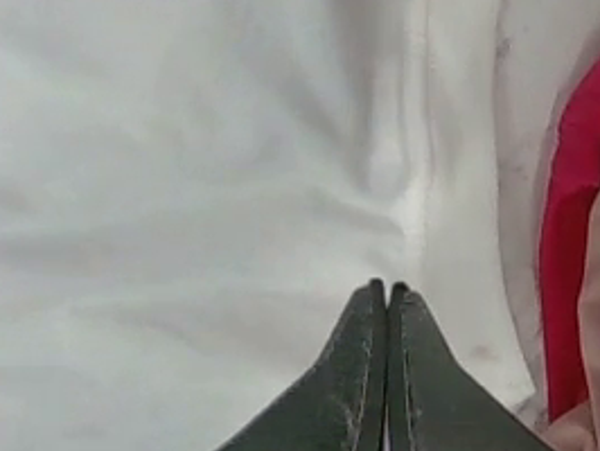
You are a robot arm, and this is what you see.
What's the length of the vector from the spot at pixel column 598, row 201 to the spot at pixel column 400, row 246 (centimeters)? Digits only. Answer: 5.6
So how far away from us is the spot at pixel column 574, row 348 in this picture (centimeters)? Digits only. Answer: 25.8
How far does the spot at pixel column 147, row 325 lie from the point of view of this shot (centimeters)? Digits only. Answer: 24.9
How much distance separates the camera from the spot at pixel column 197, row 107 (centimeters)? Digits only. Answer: 23.3
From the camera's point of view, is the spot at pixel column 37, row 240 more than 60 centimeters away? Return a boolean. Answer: false
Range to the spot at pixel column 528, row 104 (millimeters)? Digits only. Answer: 246
